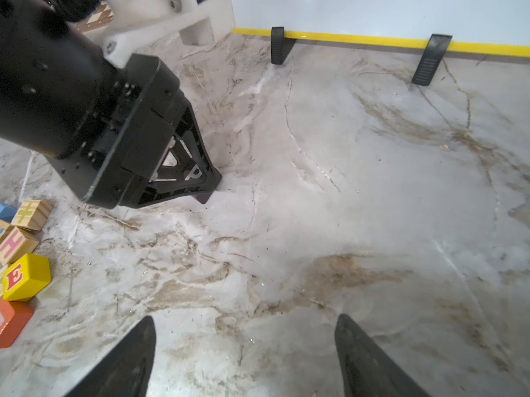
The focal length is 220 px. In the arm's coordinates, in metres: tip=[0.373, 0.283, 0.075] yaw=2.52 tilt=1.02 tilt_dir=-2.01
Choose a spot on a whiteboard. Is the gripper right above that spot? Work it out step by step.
Whiteboard: pixel (381, 17)
Where the gripper would land: (272, 331)
Offset right in the image ≈ 0.111 m
Offset up in the image ≈ 0.210 m
Image right, in the arm's axes = (cos(yaw), sin(yaw)) = (cos(2.52), sin(2.52)) = (-0.813, 0.582)
Image up, in the arm's axes = (-sin(yaw), cos(yaw)) = (-0.582, -0.813)
Move = offset right · image right + offset up · image up = 0.111 · (-0.813, 0.582) + 0.210 · (-0.582, -0.813) = (-0.212, -0.106) m
New position = tip + move = (0.373, 0.283) + (-0.212, -0.106) = (0.161, 0.177) m
Length of the move = √((-0.212)² + (-0.106)²) = 0.237 m
Lined up (within 0.02 m)? 0.237 ≥ 0.02, so no
